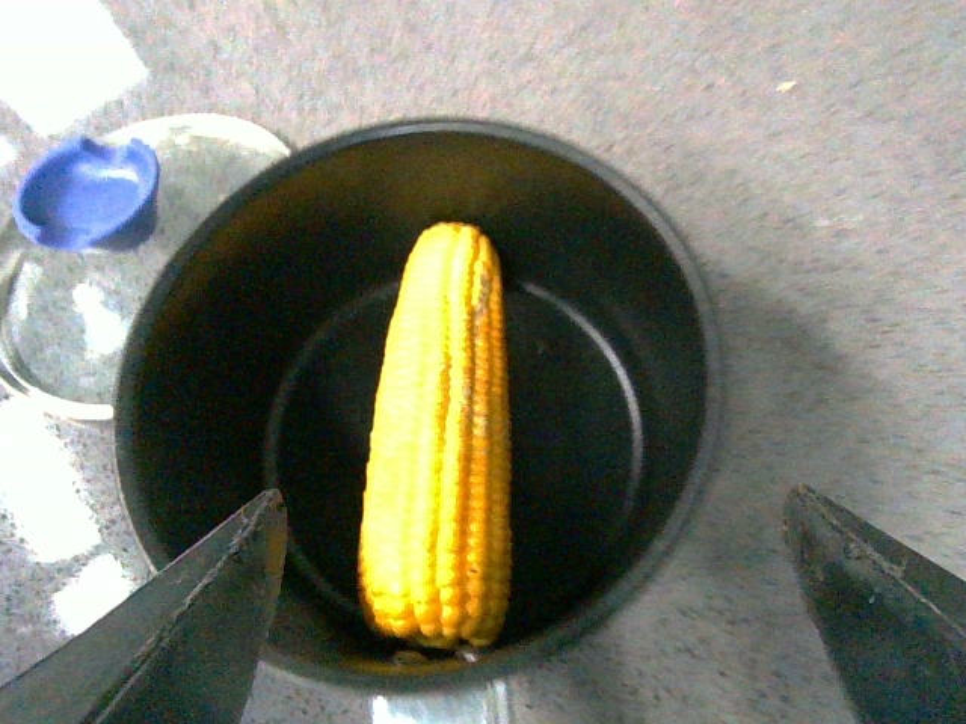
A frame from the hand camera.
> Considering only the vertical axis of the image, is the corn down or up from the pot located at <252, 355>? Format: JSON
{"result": "down"}
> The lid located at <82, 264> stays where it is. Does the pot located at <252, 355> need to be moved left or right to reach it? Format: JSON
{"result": "left"}
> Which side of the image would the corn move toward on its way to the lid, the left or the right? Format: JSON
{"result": "left"}
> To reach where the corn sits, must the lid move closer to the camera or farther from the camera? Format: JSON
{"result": "closer"}
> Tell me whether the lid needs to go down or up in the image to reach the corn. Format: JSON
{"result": "down"}
